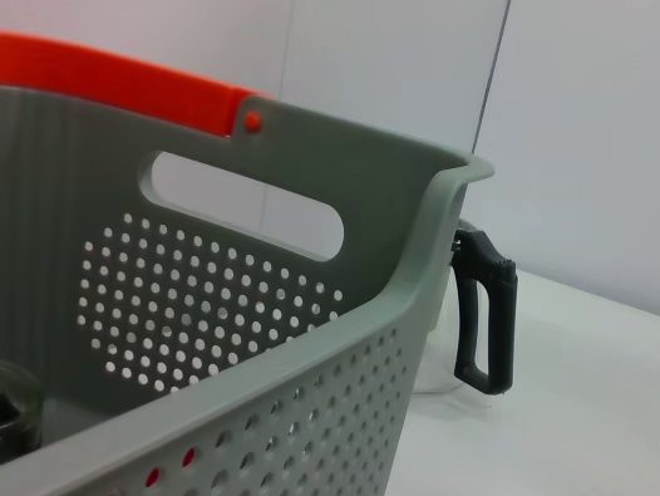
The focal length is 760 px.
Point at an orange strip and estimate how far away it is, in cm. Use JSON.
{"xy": [38, 63], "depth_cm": 36.6}
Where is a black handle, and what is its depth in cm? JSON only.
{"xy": [478, 260], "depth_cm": 49.0}
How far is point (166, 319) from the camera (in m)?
0.39
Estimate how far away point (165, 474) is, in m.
0.15
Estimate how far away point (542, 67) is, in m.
0.84
